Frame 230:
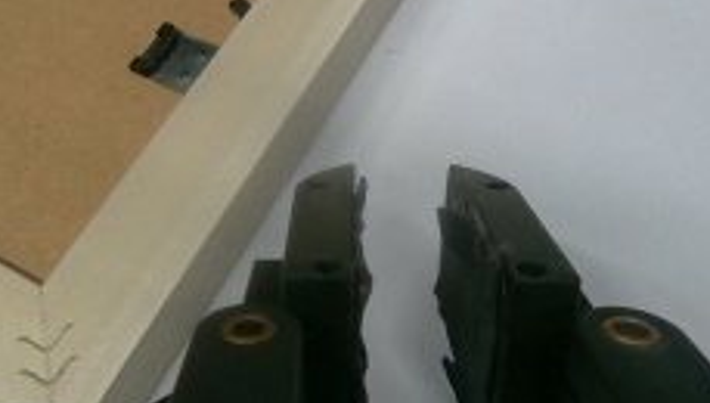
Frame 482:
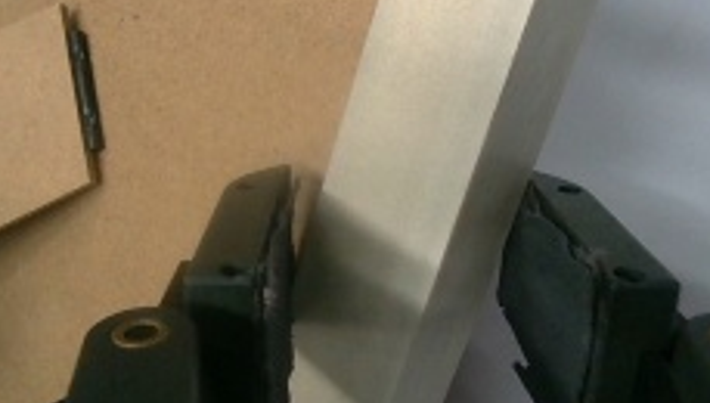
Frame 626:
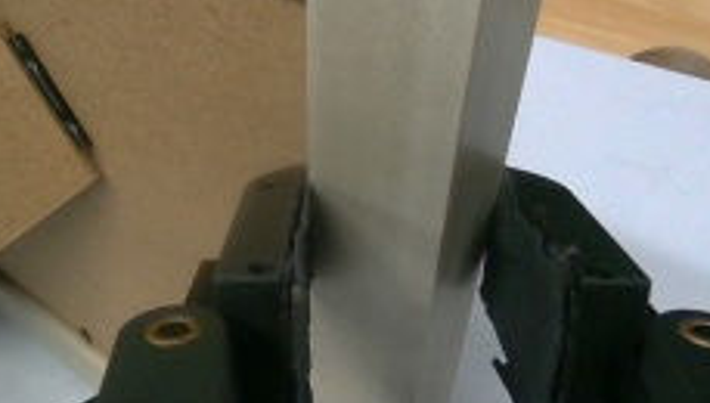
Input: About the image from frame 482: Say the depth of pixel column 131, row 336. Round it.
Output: 3 in
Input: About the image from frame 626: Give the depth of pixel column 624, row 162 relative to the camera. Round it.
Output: 11 in
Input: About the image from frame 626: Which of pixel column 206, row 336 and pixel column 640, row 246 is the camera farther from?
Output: pixel column 640, row 246
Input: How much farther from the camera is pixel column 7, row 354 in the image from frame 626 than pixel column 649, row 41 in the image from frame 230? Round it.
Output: 4 in
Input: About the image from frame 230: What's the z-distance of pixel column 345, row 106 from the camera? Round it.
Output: 6 in
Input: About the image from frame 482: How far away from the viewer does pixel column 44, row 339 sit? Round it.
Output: 7 in
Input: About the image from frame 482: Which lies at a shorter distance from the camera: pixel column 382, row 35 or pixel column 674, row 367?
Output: pixel column 674, row 367
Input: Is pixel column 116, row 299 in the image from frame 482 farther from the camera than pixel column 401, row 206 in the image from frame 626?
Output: yep
